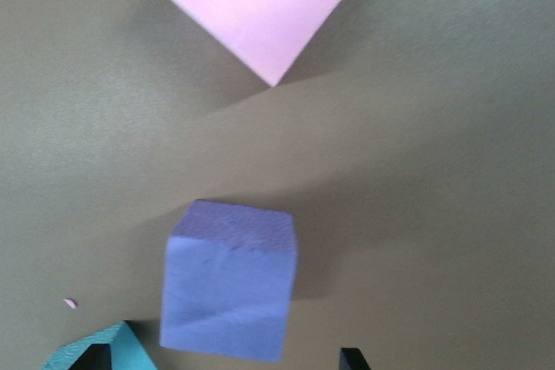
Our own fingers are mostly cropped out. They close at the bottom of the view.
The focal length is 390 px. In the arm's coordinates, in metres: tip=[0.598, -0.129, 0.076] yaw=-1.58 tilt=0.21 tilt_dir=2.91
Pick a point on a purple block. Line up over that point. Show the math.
Purple block: at (226, 282)
Where the gripper would land: (230, 335)
Offset right in the image ≈ -0.001 m
Offset up in the image ≈ 0.028 m
Image right, in the arm's axes = (cos(yaw), sin(yaw)) = (cos(-1.58), sin(-1.58)) = (-0.009, -1.000)
Image up, in the arm's axes = (-sin(yaw), cos(yaw)) = (1.000, -0.009)
Move = offset right * image right + offset up * image up = -0.001 * (-0.009, -1.000) + 0.028 * (1.000, -0.009) = (0.028, 0.001) m
New position = tip + move = (0.598, -0.129) + (0.028, 0.001) = (0.626, -0.128) m
Length of the move = sqrt(0.028^2 + 0.001^2) = 0.028 m
Lined up to begin with (within 0.02 m)? 0.028 >= 0.02, so no
